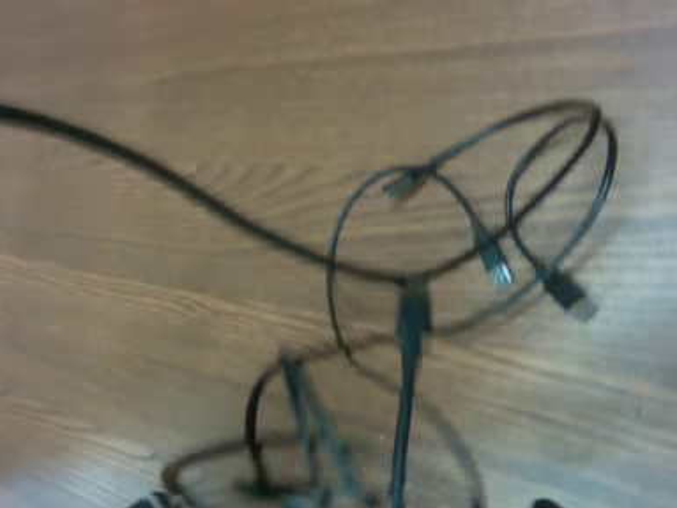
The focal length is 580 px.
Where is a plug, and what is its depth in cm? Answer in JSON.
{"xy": [568, 292], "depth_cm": 37.3}
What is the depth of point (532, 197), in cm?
38.5
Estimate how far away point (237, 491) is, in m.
0.511
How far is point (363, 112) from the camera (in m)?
0.453
